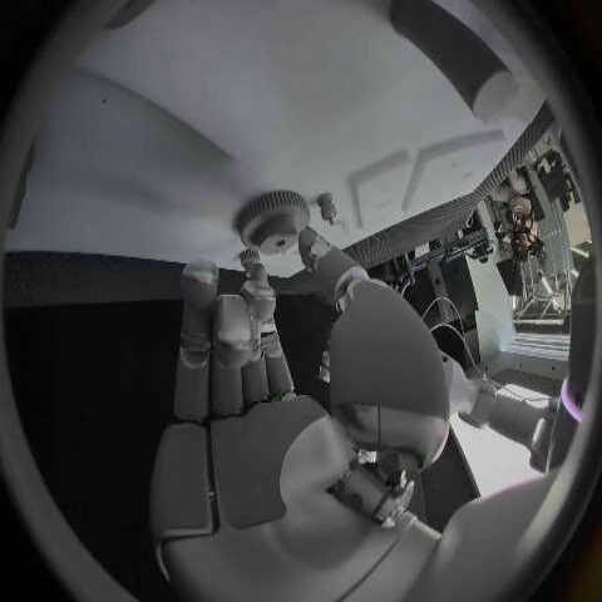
From this vantage point, how far off is the gear at (275, 220)? Measure in meters.
=> 0.116 meters.
I'm trying to tell which is farther from the camera, the point at (233, 272) or the point at (404, 197).
=> The point at (233, 272).
Estimate the extra distance from the camera to the point at (435, 276) compared with the point at (354, 128). Measure in meters.
=> 0.751 meters.
What's the camera's distance to the point at (415, 169)? Measure in meters.
=> 0.111 meters.
camera to the point at (228, 232) distance pls
Measure in meters.
=> 0.135 meters.
Need depth of the point at (179, 223) from the camera. Measure in meters.
=> 0.098 meters.
